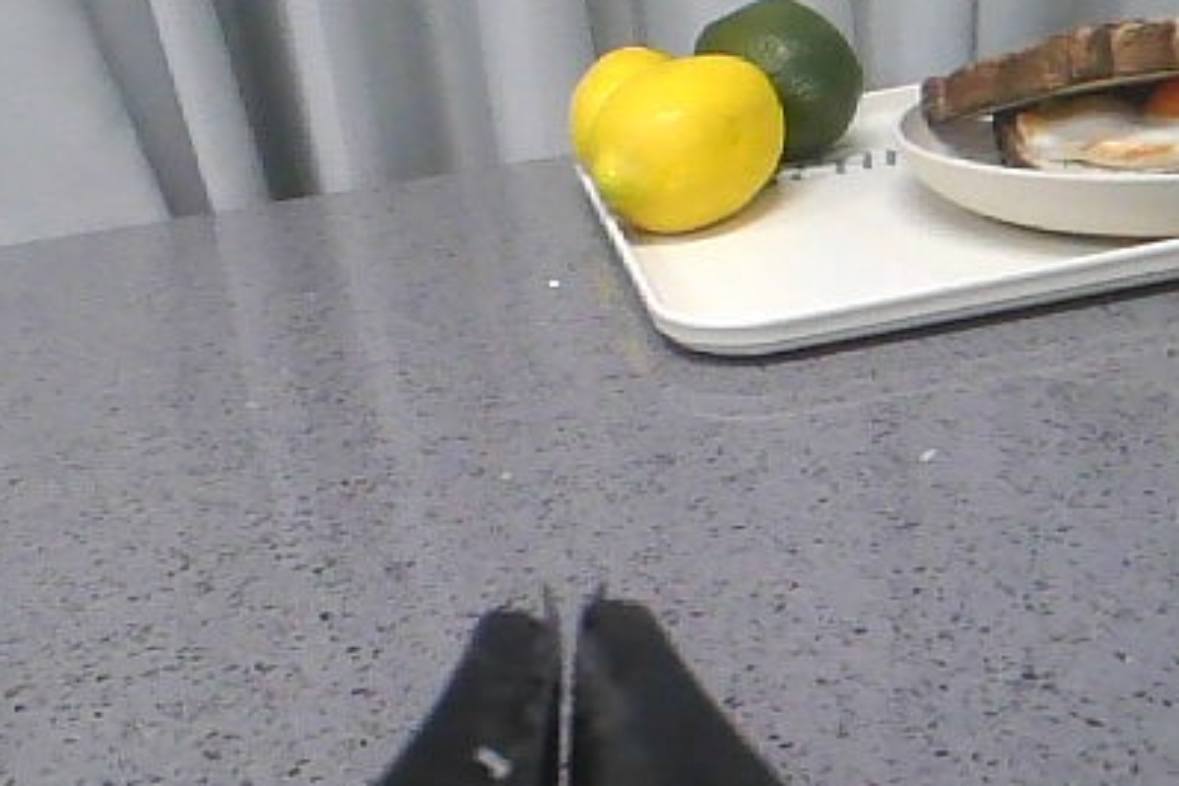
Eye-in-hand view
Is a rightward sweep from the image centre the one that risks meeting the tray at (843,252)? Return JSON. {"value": "yes"}
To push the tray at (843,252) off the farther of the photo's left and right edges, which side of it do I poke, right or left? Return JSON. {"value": "right"}
